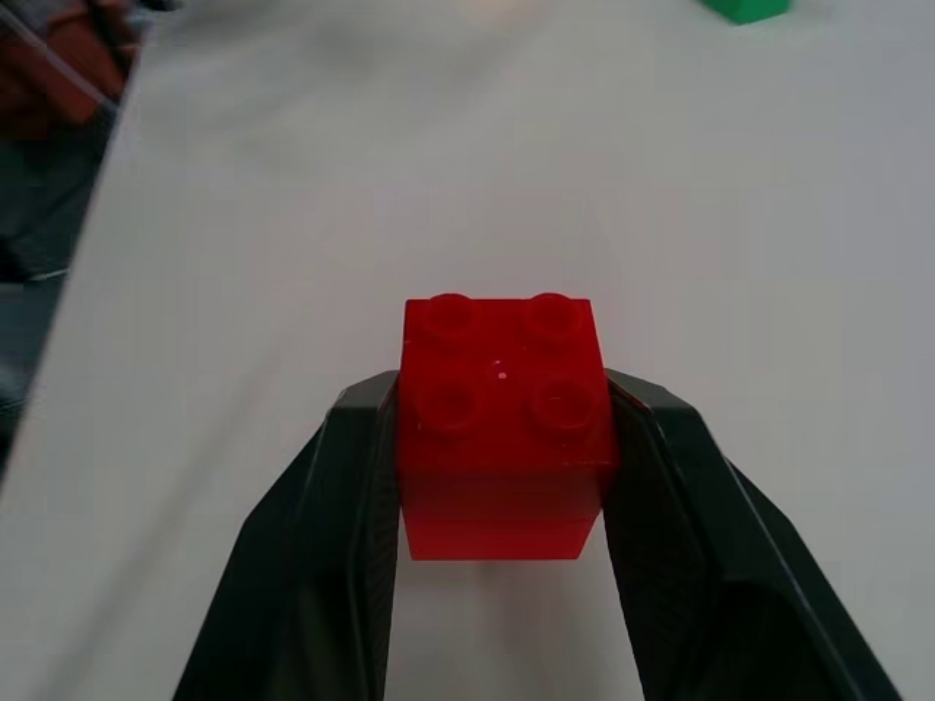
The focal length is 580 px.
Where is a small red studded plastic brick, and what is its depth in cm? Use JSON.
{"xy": [500, 424], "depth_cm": 8.1}
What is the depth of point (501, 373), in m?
0.086
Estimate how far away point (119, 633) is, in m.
0.129
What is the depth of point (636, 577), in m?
0.074
